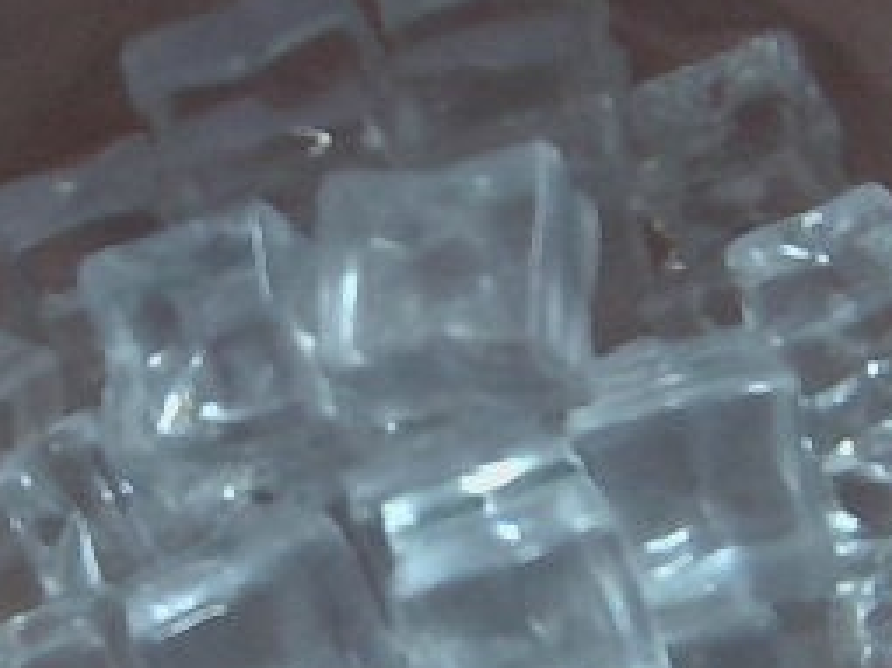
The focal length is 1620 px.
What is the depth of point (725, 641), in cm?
16.9
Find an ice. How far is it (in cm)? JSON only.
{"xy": [456, 271], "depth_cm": 15.9}
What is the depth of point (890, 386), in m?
0.169
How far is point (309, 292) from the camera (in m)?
0.159
